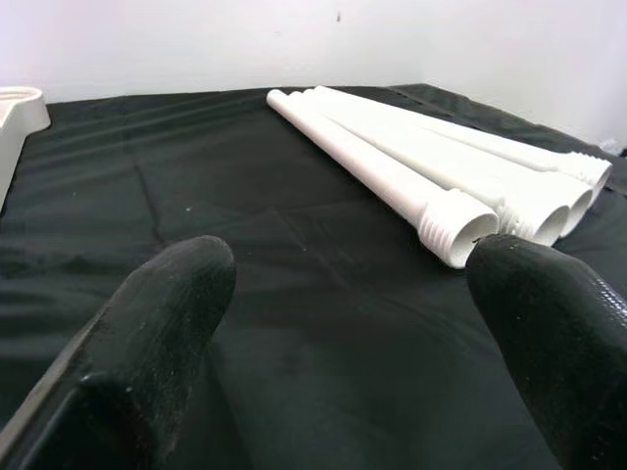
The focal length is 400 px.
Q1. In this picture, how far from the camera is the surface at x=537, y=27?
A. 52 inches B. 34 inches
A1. B

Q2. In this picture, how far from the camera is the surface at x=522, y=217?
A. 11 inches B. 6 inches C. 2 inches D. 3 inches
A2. A

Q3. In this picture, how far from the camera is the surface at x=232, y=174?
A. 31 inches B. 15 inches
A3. B

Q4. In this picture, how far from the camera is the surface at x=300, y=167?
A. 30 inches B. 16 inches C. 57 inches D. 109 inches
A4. B

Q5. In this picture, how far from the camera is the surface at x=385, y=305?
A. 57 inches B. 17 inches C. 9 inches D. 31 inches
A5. C

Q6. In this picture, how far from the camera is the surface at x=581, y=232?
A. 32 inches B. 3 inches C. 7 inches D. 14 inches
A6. D

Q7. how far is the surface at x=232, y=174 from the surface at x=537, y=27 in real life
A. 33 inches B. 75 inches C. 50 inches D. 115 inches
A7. A

